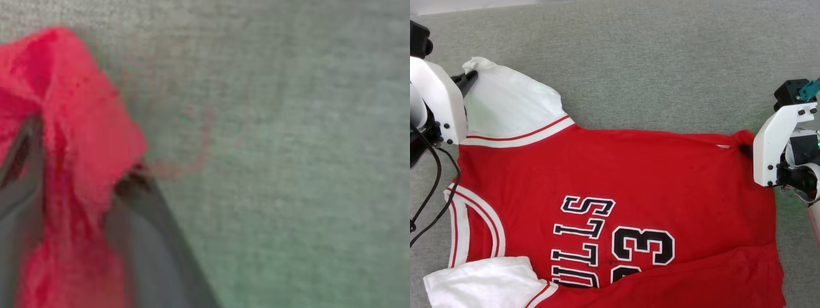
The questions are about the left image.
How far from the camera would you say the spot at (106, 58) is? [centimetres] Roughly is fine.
8
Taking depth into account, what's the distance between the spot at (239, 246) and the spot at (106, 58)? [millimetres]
48
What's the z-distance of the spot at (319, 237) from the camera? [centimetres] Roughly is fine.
10
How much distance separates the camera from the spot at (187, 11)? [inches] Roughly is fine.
3
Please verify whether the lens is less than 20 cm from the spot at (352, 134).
Yes
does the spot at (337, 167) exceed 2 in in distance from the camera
Yes
